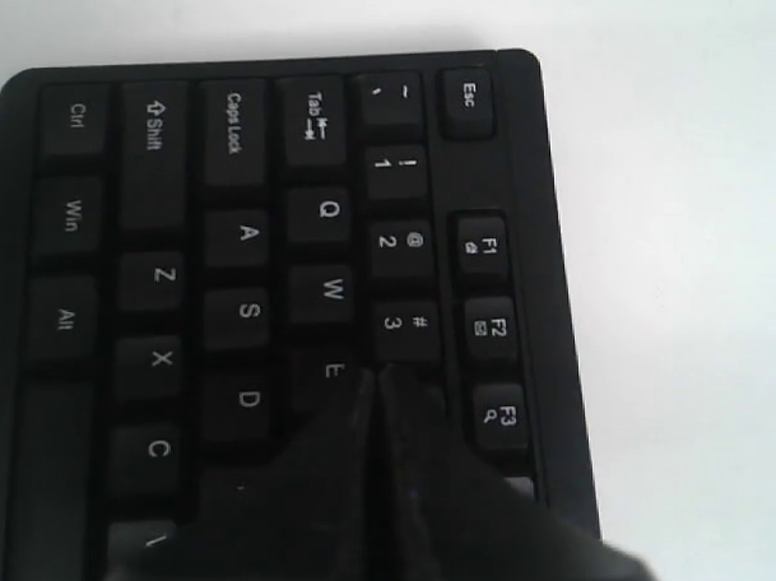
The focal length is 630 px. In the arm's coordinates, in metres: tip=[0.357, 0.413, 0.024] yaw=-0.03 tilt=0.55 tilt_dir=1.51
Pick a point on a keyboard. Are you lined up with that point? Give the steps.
Keyboard: at (205, 240)
Spot straight below the gripper: (371, 438)
Gap right in the image ≈ -0.039 m
Gap up in the image ≈ 0.044 m
Image right, in the arm's axes = (cos(yaw), sin(yaw)) = (cos(-0.03), sin(-0.03)) = (1.000, -0.030)
Image up, in the arm's axes = (-sin(yaw), cos(yaw)) = (0.030, 1.000)
Move = gap right × image right + gap up × image up = -0.039 × (1.000, -0.030) + 0.044 × (0.030, 1.000) = (-0.038, 0.045) m
New position = tip + move = (0.357, 0.413) + (-0.038, 0.045) = (0.319, 0.458) m
Length of the move = √((-0.038)² + 0.045²) = 0.059 m
Lined up (within 0.02 m)? 0.059 ≥ 0.02, so no
